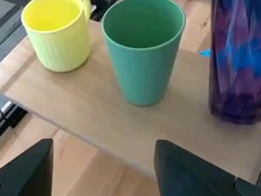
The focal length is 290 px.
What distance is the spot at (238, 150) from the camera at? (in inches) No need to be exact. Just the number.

14

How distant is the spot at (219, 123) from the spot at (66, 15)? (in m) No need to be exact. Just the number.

0.26

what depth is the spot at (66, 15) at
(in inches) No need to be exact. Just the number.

17

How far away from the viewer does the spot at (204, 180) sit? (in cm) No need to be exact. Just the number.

8

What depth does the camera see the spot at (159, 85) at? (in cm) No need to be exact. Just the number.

36

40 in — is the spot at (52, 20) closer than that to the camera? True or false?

True.

